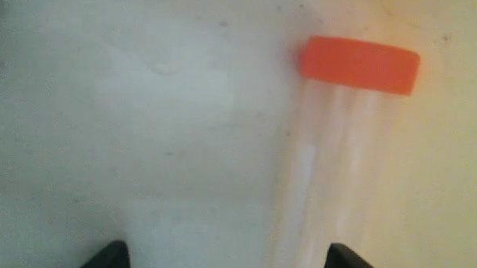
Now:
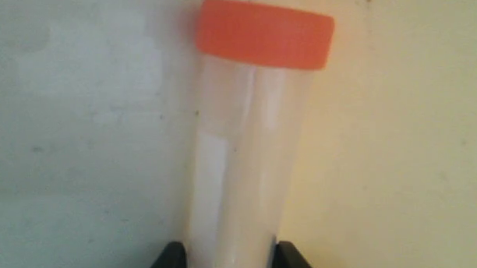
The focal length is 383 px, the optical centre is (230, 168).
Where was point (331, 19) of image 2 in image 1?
[418, 55]
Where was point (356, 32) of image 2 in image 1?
[440, 65]
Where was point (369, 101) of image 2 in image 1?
[450, 124]
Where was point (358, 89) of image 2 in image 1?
[441, 113]
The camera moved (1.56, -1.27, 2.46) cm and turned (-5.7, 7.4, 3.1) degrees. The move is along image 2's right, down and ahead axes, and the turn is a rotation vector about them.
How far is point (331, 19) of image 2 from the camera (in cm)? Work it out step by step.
Match in image 1: (418, 55)
Lens distortion: small
Without the rotation = (418, 55) rotated by (5.7, -7.4, -3.1) degrees = (358, 11)
Disparity in x = 358 - 331 = 27 px
Pixels from centre = 358 - 230 = 128 px
Depth = (focal length * move right - pixels from centre * move ahead) / disparity = (383 * 1.56 - 128 * 2.46) / 27 = (597.48 - 314.88) / 27 = 282.6 / 27 = 10.5 cm
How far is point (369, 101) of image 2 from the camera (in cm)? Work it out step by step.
Match in image 1: (450, 124)
Lens distortion: small
Without the rotation = (450, 124) rotated by (5.7, -7.4, -3.1) degrees = (388, 79)
Disparity in y = 79 - 101 = -22 px
Pixels from centre = 79 - 168 = -89 px
Depth = (focal length * move down - pixels from centre * move ahead) / disparity = (383 * (-1.27) - (-89) * 2.46) / (-22) = (-486.41 - (-218.94)) / (-22) = -267.47 / (-22) = 12.2 cm
